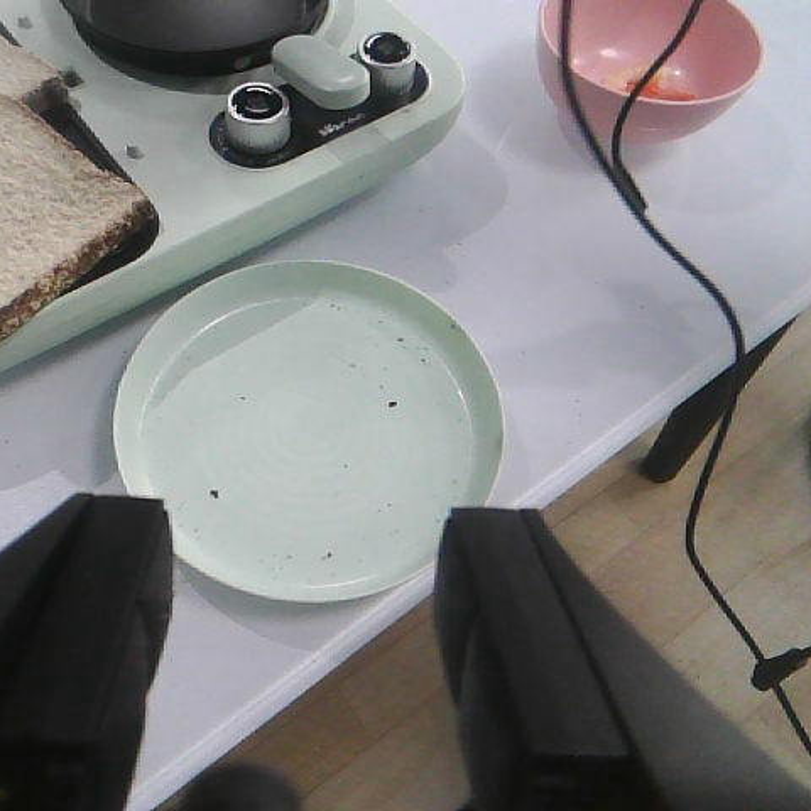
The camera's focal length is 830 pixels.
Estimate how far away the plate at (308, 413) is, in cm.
41.6
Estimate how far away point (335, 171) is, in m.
0.433
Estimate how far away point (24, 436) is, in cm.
40.5
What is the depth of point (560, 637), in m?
0.086
